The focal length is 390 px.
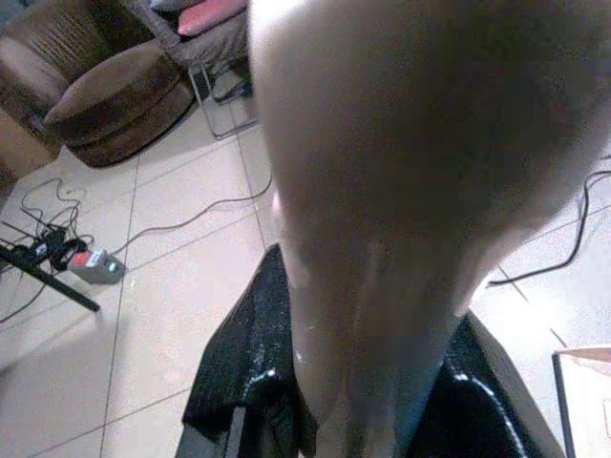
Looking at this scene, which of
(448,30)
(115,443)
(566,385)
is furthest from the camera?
(115,443)

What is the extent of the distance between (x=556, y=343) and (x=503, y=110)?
2.855ft

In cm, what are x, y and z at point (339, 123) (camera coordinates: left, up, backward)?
(-0.5, 1.5, -5.6)

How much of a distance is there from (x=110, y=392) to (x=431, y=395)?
1210 mm

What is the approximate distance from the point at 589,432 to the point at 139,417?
3.152 feet

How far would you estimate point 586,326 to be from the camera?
0.751 meters

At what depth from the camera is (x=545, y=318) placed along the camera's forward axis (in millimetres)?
788

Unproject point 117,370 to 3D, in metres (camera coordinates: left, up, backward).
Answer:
(0.538, -0.405, -1.084)

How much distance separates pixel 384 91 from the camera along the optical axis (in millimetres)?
54

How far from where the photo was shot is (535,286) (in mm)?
834

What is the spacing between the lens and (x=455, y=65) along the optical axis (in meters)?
0.053

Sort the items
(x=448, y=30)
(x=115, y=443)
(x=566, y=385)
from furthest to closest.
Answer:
(x=115, y=443), (x=566, y=385), (x=448, y=30)

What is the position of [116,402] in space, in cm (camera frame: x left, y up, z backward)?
(50.8, -46.4, -101.7)

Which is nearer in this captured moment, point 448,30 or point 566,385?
point 448,30

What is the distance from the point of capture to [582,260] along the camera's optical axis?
834 mm

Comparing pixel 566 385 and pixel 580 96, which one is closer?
pixel 580 96

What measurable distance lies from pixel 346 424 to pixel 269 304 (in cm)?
2.2

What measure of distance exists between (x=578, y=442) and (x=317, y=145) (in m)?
0.831

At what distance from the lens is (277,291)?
0.068 m

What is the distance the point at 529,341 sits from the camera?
0.771 meters

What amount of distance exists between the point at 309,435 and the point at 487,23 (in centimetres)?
6.8

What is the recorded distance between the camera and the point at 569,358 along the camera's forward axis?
72.6 cm
